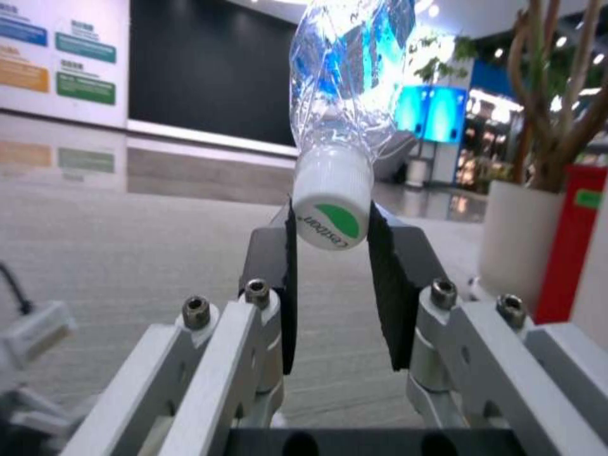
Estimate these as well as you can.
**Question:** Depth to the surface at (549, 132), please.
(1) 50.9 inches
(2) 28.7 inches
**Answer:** 1

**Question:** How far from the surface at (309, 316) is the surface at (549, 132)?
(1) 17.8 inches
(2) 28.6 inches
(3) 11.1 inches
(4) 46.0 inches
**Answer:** 4

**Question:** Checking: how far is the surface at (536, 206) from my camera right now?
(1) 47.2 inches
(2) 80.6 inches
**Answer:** 1

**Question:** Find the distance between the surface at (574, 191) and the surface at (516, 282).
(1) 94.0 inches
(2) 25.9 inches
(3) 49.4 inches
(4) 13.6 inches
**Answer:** 4

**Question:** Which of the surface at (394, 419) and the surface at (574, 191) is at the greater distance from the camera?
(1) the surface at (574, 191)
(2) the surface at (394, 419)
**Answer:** 1

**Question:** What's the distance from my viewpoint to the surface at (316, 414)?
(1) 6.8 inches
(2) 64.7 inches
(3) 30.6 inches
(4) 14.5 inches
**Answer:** 3

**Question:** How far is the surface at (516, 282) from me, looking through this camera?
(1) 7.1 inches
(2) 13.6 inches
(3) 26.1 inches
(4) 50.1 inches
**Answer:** 4

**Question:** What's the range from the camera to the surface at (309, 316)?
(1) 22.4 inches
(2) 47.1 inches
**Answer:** 2

